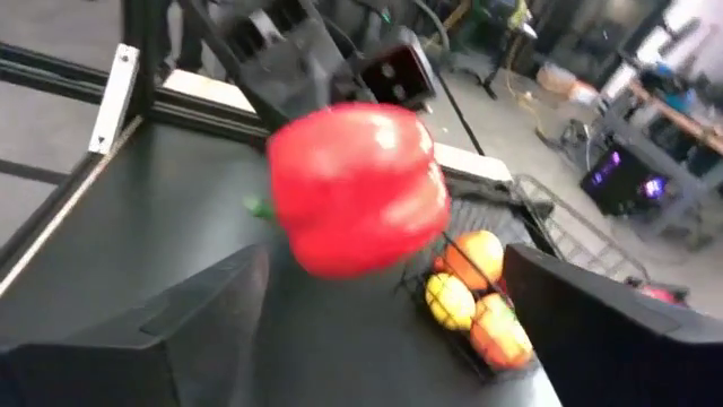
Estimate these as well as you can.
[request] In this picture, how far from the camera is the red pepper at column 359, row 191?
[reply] Somewhere near 14.5 centimeters.
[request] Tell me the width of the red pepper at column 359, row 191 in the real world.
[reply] 7.1 centimeters
